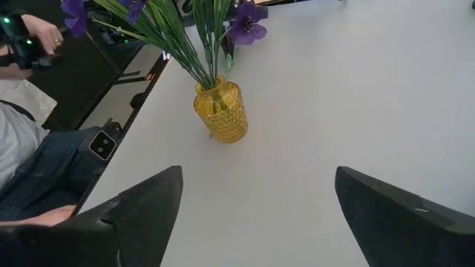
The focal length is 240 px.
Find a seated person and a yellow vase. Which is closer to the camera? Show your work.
Seated person: at (33, 156), depth ≈ 50.4 cm
Yellow vase: at (220, 111), depth ≈ 33.7 cm
Comparison: 33.7 < 50.4
Answer: yellow vase
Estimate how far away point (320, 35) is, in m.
0.502
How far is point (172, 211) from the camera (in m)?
0.093
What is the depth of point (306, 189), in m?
0.303
